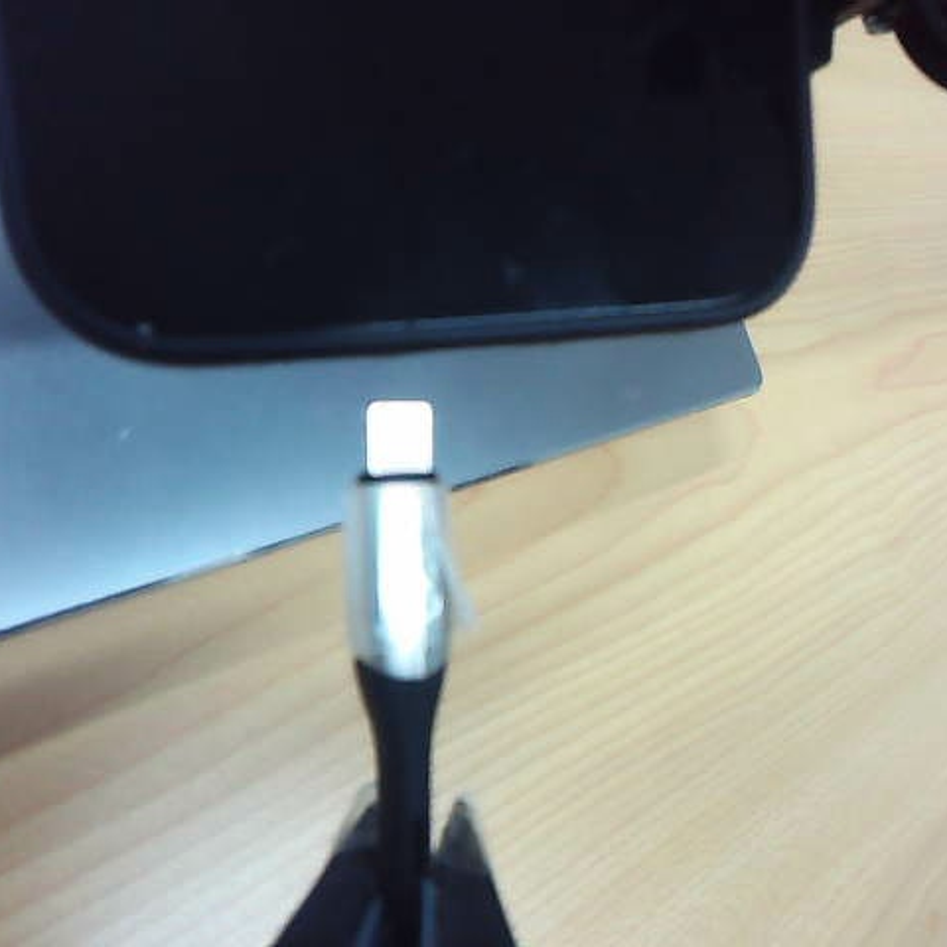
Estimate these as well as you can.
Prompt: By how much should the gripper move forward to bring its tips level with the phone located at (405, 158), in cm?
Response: 1.8 cm.

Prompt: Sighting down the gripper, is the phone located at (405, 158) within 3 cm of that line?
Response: No.

